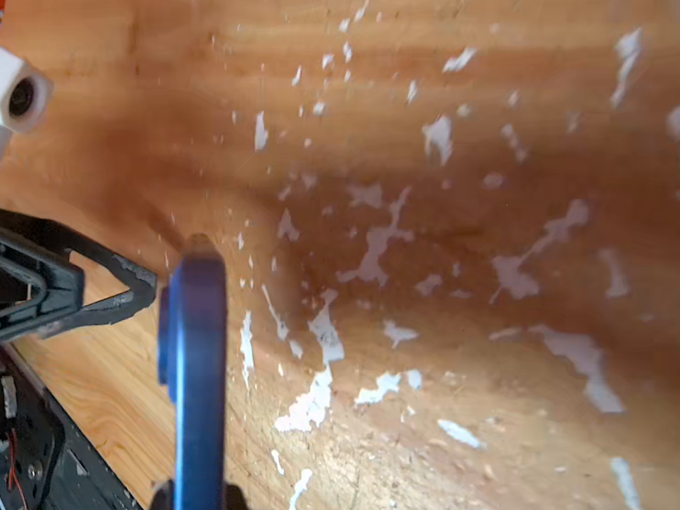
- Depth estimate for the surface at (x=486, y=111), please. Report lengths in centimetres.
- 20.6 cm
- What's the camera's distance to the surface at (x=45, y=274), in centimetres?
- 14.3 cm
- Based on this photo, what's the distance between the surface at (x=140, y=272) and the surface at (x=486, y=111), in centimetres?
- 18.0 cm
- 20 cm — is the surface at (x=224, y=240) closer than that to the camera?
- no
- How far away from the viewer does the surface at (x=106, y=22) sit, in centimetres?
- 35.5 cm
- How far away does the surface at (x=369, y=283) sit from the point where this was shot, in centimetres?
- 22.0 cm
